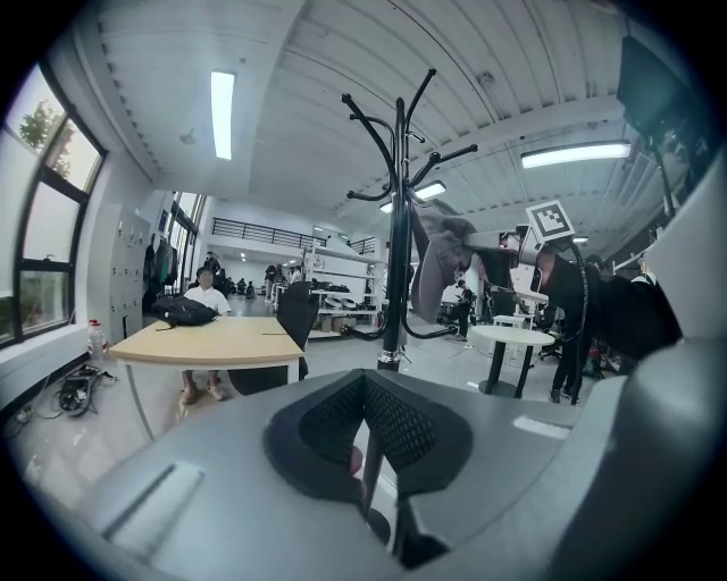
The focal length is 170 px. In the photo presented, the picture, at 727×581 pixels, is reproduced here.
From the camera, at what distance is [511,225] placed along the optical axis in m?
3.03

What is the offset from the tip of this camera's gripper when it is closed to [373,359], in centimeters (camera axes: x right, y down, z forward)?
(18.9, 112.5, 256.1)

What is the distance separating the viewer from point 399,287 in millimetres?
351

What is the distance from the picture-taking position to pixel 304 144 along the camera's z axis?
1729 millimetres

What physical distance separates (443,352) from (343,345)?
197.7cm

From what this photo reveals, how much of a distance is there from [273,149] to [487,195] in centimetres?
336.5

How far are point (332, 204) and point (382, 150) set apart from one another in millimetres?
3463

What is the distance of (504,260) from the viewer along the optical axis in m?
0.26

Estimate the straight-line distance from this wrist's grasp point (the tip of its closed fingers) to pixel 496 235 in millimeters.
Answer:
314

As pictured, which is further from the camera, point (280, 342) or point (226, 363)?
point (280, 342)

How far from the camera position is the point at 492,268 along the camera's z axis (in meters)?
0.28

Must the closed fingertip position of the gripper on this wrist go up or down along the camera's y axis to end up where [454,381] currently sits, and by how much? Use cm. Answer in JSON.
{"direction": "down", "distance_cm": 119.4}

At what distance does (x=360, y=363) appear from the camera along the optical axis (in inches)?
97.31

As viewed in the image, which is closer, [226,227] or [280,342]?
[280,342]

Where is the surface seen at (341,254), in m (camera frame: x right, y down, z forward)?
(-0.432, -0.716, 3.679)

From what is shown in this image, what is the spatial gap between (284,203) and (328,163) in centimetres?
151.8

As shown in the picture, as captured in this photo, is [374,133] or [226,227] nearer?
[374,133]

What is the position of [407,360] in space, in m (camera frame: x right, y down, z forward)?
(0.758, 1.203, 2.635)

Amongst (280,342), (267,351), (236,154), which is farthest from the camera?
(236,154)

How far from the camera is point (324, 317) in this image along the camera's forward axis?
11.264ft

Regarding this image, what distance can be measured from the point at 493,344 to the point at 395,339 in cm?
386.4

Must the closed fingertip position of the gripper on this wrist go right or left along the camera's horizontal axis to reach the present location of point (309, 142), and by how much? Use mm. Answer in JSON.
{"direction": "left", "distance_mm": 646}

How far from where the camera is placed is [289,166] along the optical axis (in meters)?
2.14

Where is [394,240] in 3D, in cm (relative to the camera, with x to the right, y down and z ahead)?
(7.1, -10.0, 34.8)

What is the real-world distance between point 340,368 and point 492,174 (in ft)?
11.53

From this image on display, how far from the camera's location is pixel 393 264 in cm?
35.0

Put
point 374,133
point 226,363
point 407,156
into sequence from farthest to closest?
1. point 226,363
2. point 407,156
3. point 374,133
